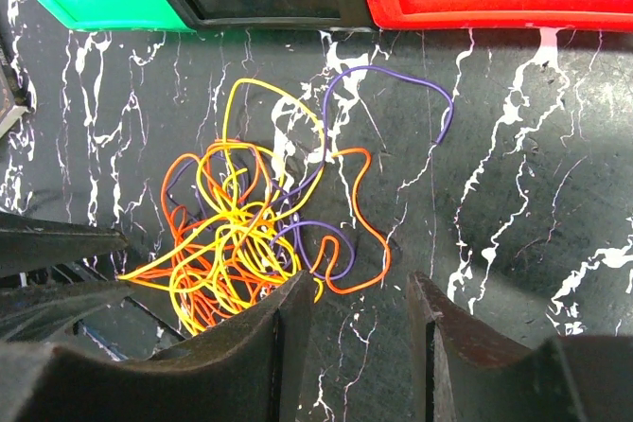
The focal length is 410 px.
the book near (1, 99) less than 90 cm from the end effector fingertips
Yes.
